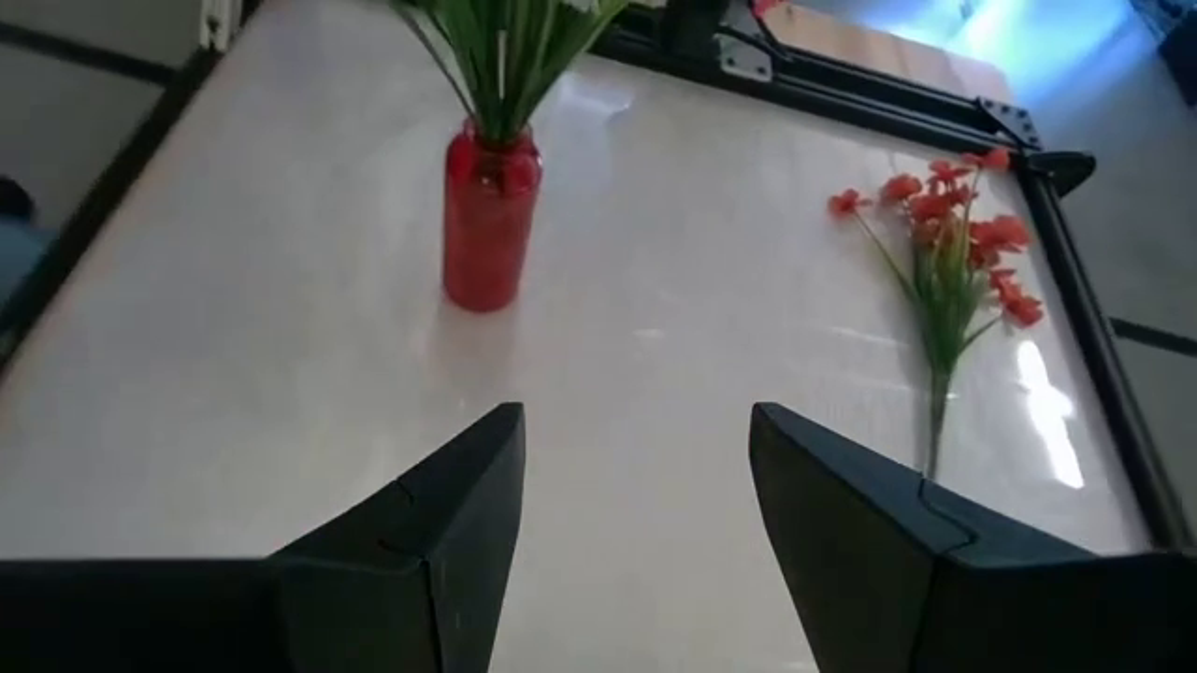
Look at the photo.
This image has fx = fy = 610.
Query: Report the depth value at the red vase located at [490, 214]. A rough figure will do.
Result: About 32cm from the camera.
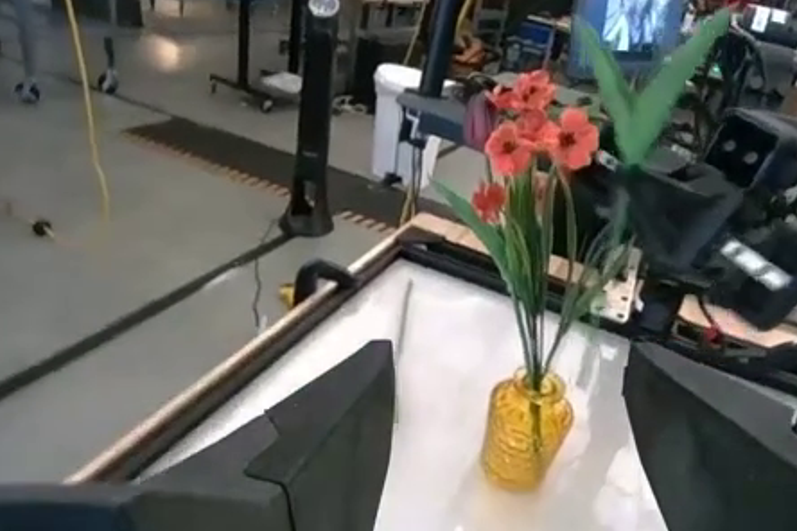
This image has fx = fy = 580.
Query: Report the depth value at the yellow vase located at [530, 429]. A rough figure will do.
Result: About 48cm from the camera.
